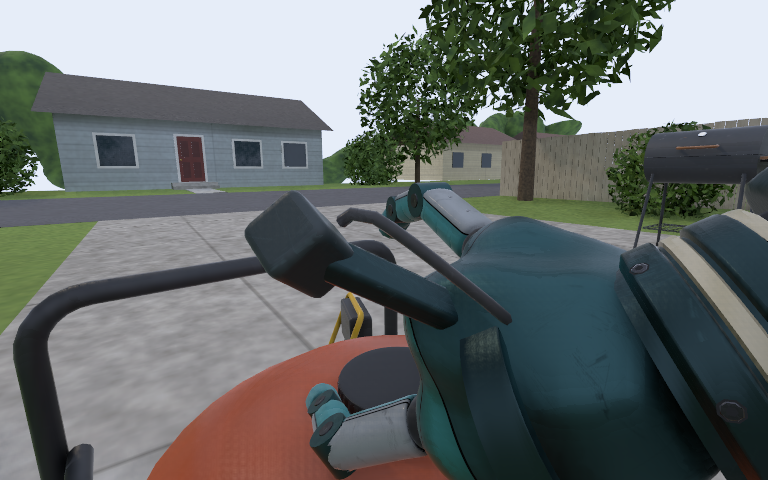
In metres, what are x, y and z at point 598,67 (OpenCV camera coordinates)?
(3.918, -3.151, 6.459)

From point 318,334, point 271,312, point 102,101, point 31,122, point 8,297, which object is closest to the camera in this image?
point 318,334

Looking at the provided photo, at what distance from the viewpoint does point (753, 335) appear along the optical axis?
0.06 meters

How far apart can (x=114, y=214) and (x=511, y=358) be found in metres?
7.51

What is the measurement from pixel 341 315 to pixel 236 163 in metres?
17.85

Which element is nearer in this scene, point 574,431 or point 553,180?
point 574,431

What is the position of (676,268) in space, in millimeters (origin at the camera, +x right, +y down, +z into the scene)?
(63, 6, 76)

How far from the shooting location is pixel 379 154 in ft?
59.19

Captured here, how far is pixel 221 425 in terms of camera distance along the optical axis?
241 millimetres

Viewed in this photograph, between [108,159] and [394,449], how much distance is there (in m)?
18.48

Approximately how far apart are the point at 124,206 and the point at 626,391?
926.0 centimetres

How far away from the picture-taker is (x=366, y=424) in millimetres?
137

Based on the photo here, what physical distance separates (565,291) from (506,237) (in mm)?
34

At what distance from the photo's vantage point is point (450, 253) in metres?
2.98

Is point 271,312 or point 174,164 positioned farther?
point 174,164

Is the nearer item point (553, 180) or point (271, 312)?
point (271, 312)

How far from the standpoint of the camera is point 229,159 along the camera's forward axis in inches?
669.90

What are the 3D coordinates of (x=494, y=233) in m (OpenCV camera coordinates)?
(0.039, -0.002, 0.124)

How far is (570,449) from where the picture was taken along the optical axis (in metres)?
0.08

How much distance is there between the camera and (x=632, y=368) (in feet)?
0.25

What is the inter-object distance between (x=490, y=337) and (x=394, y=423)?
0.06m

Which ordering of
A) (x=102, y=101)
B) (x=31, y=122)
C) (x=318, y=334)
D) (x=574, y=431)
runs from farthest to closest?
1. (x=31, y=122)
2. (x=102, y=101)
3. (x=318, y=334)
4. (x=574, y=431)

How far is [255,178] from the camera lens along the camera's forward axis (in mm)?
17823
